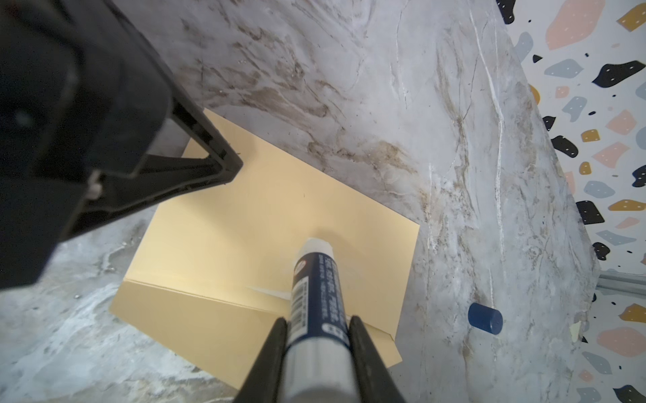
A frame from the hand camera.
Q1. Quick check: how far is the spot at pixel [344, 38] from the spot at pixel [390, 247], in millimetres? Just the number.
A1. 190

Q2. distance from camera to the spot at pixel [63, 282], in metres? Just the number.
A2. 0.121

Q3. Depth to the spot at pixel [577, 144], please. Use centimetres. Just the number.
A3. 39.7

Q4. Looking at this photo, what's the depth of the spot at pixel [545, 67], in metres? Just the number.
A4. 0.366

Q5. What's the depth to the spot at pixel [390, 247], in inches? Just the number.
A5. 8.7

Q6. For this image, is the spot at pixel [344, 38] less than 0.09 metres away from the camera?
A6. nope

